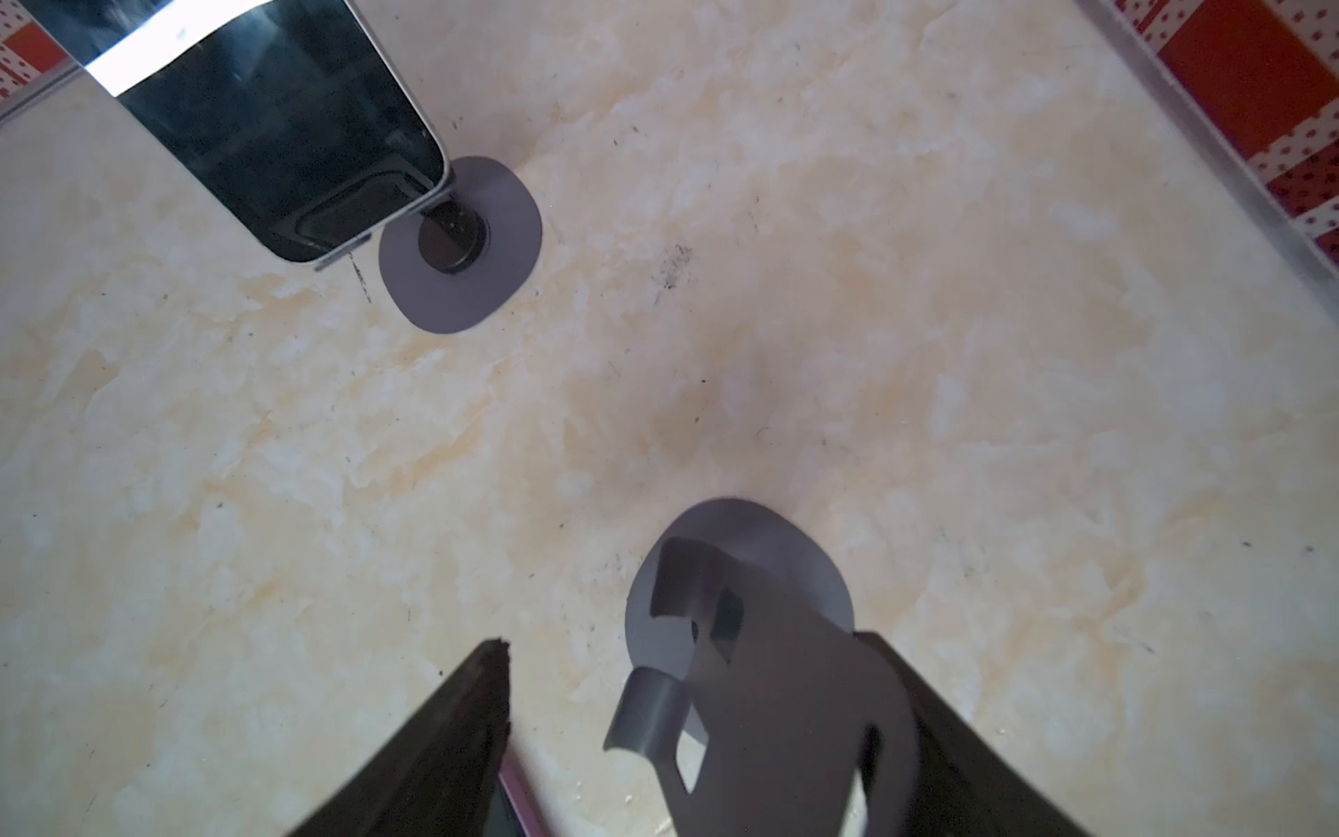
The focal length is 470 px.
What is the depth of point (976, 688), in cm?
16.7
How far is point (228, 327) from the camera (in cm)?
24.8
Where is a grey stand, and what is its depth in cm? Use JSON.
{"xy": [457, 257], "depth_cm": 22.6}
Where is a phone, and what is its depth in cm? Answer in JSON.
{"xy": [267, 91], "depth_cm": 14.5}
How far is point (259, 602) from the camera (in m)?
0.218
